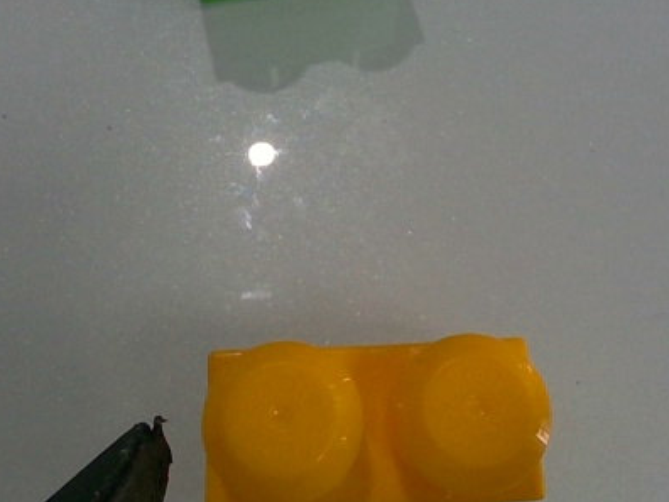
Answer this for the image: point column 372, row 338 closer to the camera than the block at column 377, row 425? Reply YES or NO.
NO
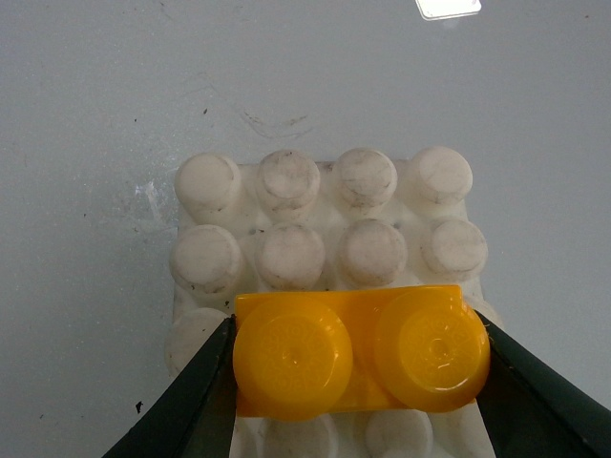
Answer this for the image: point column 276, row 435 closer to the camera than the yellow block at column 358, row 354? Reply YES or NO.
NO
